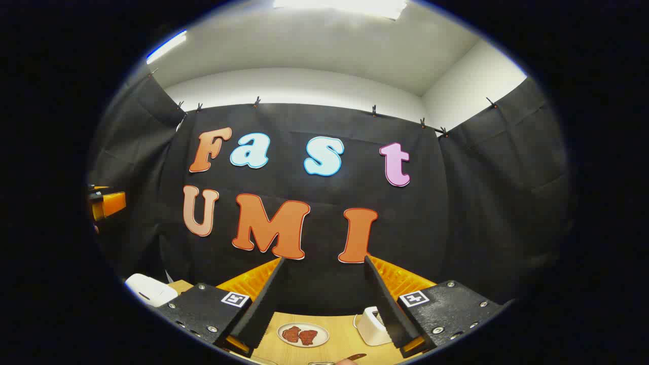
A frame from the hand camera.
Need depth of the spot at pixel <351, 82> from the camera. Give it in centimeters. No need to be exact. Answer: From the viewpoint of this photo, the spot at pixel <351, 82> is 244 centimeters away.
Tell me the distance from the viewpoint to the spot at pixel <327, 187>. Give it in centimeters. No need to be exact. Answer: Looking through the camera, the spot at pixel <327, 187> is about 78 centimeters away.
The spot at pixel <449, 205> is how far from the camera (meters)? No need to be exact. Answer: The spot at pixel <449, 205> sits 0.83 meters from the camera.
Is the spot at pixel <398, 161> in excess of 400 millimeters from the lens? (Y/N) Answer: Y.
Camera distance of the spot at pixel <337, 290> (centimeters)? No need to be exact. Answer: The spot at pixel <337, 290> is at a depth of 65 centimeters.
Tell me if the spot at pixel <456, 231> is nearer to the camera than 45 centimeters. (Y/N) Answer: N.
